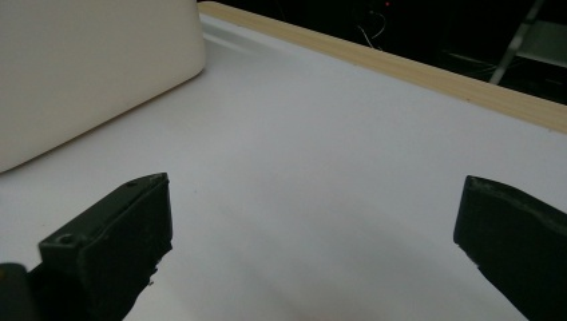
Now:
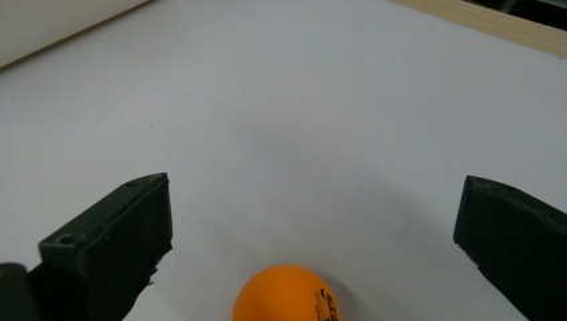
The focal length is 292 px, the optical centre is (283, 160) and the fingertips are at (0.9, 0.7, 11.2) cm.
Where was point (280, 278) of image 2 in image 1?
out of view
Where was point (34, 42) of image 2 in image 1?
[97, 117]
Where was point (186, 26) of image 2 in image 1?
[223, 101]
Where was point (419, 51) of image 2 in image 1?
[425, 122]
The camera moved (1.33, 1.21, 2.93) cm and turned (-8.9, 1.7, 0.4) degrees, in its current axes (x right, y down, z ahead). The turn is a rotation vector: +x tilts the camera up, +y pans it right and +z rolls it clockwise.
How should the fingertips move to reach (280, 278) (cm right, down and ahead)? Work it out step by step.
In image 1: out of view, so can't triangulate
Depth ~ 10.4 cm
Right of the camera = (x - centre x) * depth / focal length = (280 - 283) * 10.4 / 292 = -0.1 cm
Down from the camera = (y - centre y) * depth / focal length = (278 - 160) * 10.4 / 292 = 4.2 cm
Offset = (right, down, depth) - fingertips = (-0.1, 4.2, 10.4) - (0.9, 0.7, 11.2) = (-1.0, 3.5, -0.8) cm
Between the fingers? no
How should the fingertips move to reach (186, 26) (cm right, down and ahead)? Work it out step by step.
In image 1: (223, 101)
Lens distortion: small
Without the rotation = (223, 101) rotated by (8.9, -1.7, -0.4) degrees = (210, 52)
Shift in y = 52 - 26 = 26 px
Pixels from centre = 52 - 160 = -108 px
Depth = (focal length * move down - pixels from centre * move ahead) / shift = (292 * 1.21 - (-108) * 2.93) / 26 = (353.32 - (-316.44)) / 26 = 669.76 / 26 = 25.8 cm
Right of the camera = (x - centre x) * depth / focal length = (186 - 283) * 25.8 / 292 = -8.6 cm
Down from the camera = (y - centre y) * depth / focal length = (26 - 160) * 25.8 / 292 = -11.8 cm
Offset = (right, down, depth) - fingertips = (-8.6, -11.8, 25.8) - (0.9, 0.7, 11.2) = (-9.5, -12.5, 14.6) cm
Between the fingers? no
